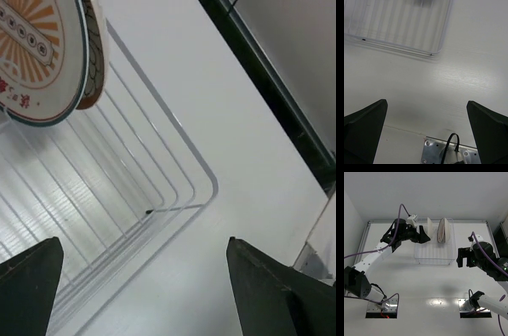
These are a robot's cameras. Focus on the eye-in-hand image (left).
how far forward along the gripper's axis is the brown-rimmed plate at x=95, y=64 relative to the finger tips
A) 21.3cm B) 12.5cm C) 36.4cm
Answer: A)
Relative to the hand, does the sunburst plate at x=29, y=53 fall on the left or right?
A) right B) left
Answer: B)
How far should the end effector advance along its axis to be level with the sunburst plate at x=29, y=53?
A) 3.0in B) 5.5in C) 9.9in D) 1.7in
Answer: C)
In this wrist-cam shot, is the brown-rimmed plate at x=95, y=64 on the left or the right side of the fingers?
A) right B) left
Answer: B)
